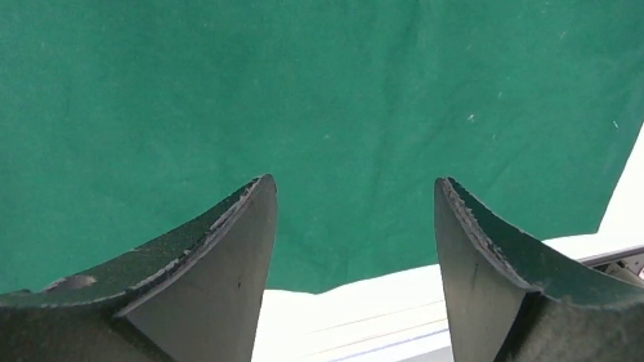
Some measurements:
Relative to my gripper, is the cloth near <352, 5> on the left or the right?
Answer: Left
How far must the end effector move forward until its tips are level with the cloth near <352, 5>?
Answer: 172mm
